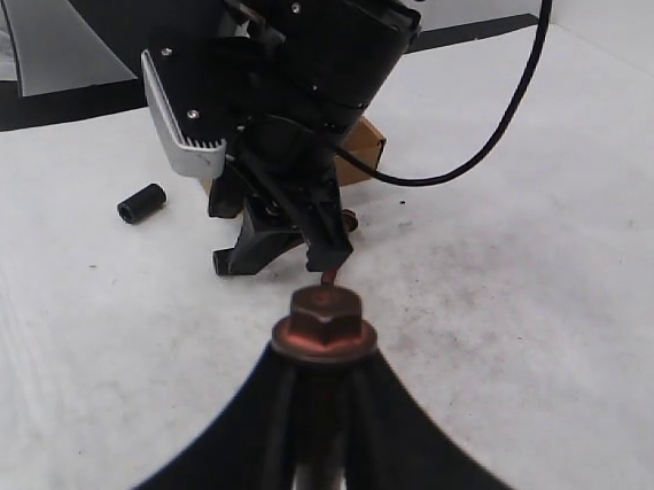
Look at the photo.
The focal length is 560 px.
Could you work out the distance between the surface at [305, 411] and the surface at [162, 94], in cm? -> 19.5 cm
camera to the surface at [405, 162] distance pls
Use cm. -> 53.8 cm
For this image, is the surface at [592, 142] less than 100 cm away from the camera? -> Yes
